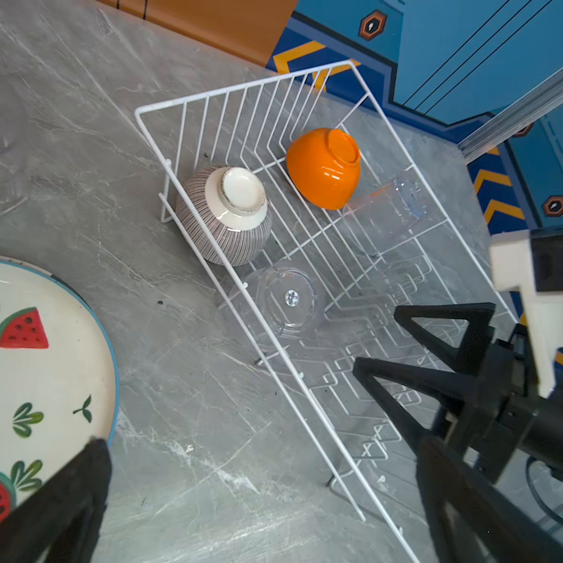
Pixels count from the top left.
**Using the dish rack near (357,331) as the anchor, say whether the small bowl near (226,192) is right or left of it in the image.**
left

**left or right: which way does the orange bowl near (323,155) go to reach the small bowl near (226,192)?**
left

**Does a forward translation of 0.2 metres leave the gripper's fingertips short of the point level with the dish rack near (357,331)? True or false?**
true

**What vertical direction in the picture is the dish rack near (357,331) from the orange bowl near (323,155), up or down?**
down

